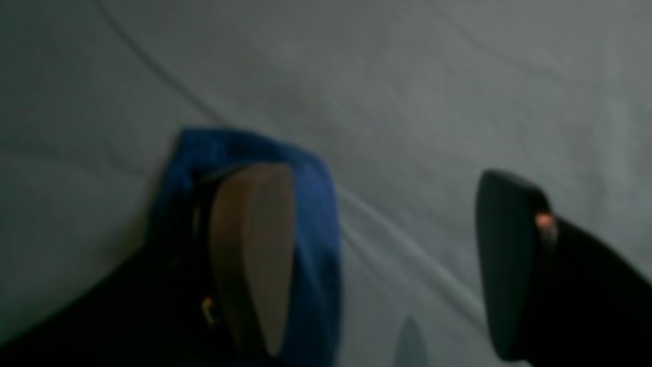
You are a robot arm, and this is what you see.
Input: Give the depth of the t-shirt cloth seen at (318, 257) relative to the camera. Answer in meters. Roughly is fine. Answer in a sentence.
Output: The camera is separated from the t-shirt cloth seen at (318, 257) by 0.17m.
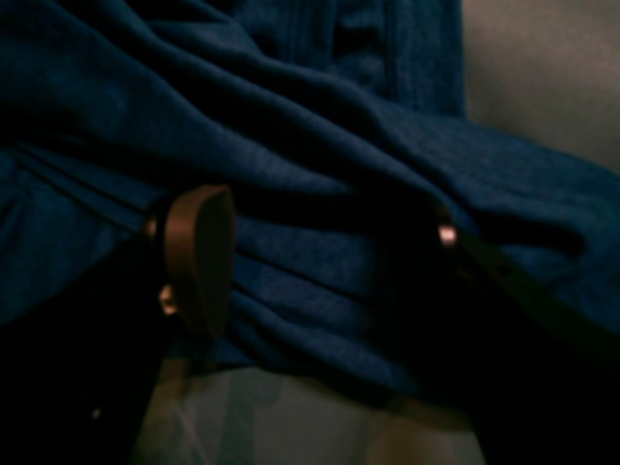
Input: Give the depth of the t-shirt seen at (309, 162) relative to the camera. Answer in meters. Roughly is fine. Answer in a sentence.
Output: The camera is separated from the t-shirt seen at (309, 162) by 0.10m.
